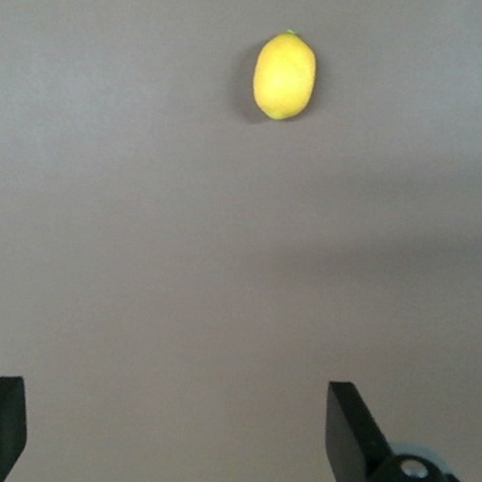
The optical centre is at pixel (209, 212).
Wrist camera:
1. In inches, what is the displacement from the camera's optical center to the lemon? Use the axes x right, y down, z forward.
[2.9, -5.1, 20.1]
